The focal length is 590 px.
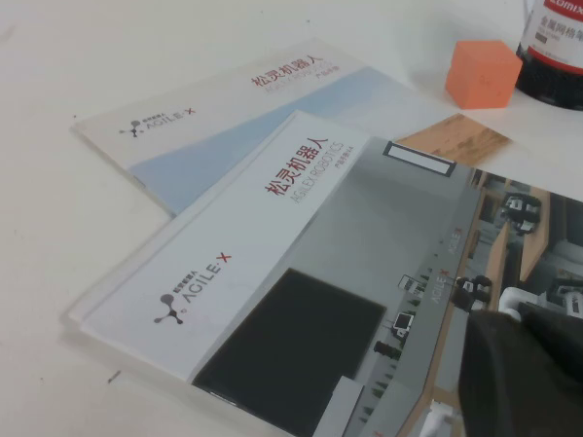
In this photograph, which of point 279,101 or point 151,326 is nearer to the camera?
point 151,326

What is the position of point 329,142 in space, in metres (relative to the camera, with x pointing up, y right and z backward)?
(0.046, 0.023, -0.354)

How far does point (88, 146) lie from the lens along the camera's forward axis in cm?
33.6

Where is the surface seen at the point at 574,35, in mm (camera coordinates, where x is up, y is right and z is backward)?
(120, 185, -392)

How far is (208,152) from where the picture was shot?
0.340 meters

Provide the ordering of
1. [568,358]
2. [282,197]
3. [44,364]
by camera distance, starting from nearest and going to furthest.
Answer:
1. [568,358]
2. [44,364]
3. [282,197]

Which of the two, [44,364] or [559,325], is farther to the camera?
[44,364]

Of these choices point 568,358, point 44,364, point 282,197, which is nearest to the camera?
point 568,358

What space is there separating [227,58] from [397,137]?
149mm

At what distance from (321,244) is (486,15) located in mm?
361

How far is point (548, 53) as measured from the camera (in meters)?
0.409

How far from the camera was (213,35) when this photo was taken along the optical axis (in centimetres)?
46.8

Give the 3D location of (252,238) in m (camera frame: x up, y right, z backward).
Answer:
(-0.010, -0.019, -0.283)

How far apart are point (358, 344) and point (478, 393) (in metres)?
0.158

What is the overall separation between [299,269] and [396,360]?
0.205 feet

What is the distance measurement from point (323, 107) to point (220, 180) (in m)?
0.106

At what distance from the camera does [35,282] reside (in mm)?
255

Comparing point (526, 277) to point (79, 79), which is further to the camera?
point (79, 79)

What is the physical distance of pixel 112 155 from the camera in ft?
1.087

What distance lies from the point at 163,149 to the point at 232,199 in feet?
0.202

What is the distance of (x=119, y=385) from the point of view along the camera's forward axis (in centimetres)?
21.8

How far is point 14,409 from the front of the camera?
20.9 centimetres

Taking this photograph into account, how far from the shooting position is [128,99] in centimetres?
38.1
